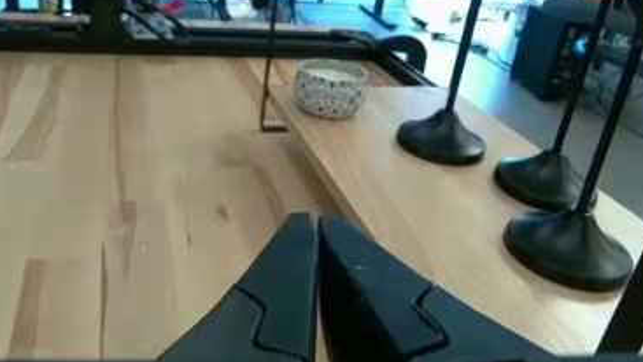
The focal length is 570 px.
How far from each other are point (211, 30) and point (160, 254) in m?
0.50

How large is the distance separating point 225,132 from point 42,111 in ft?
0.57

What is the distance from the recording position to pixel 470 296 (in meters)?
0.30

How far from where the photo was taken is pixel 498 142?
0.48 meters

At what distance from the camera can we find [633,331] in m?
0.17

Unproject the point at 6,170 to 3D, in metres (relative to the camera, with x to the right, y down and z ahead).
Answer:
(-0.243, -0.008, 0.419)

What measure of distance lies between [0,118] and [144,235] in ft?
0.76

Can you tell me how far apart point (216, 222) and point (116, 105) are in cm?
22.8

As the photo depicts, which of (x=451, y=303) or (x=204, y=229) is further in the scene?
(x=204, y=229)

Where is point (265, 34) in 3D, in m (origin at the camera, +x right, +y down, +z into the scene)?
(-0.082, -0.213, 0.810)

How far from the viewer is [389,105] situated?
525mm

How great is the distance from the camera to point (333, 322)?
89 mm

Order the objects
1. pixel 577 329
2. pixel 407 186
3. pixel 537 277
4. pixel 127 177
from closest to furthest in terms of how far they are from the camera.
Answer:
pixel 577 329 < pixel 537 277 < pixel 407 186 < pixel 127 177

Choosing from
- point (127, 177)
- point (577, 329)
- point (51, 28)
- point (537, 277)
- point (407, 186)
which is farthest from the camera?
point (51, 28)

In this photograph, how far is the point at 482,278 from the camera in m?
0.31

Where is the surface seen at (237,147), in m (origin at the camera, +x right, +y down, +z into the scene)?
(-0.076, -0.030, 0.509)

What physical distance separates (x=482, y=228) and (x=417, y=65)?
0.48 metres

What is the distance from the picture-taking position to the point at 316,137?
0.44 meters

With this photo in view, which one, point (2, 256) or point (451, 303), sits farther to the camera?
point (2, 256)

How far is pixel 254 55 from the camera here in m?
0.76

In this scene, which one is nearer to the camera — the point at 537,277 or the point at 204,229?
the point at 537,277

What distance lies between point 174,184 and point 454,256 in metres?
0.22

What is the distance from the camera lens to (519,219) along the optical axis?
0.35 metres
